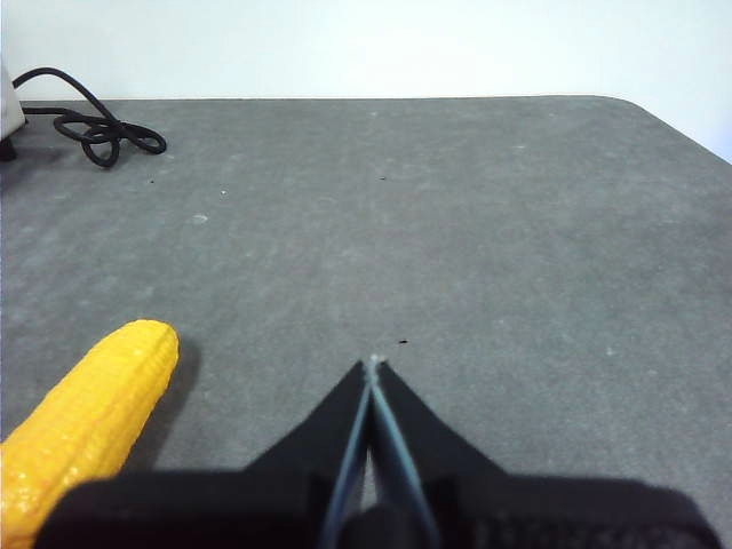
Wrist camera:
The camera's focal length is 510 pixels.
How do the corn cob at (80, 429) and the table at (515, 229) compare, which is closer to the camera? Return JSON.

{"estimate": "corn cob"}

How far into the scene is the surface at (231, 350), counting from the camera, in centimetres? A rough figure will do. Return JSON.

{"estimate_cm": 31}

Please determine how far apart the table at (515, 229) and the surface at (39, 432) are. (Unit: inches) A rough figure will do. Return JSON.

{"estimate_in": 14}

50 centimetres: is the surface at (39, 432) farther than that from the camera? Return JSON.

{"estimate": false}

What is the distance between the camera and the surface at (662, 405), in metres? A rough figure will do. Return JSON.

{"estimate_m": 0.28}

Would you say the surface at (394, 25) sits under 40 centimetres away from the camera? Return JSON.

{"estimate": false}

